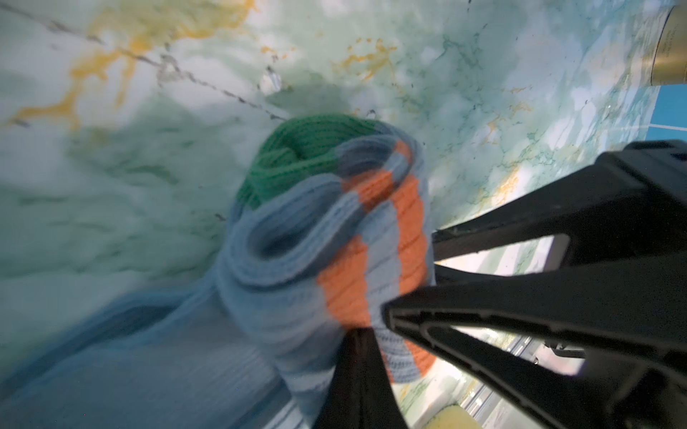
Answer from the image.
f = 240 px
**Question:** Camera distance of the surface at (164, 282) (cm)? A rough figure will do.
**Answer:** 6 cm

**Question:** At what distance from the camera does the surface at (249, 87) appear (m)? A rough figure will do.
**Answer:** 0.07 m

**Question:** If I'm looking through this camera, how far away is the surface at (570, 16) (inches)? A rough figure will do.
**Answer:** 6 in

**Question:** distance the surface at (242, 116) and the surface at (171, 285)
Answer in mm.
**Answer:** 48 mm

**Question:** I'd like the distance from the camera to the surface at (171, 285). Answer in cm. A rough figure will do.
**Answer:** 7 cm

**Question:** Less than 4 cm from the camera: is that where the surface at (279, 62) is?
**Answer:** no

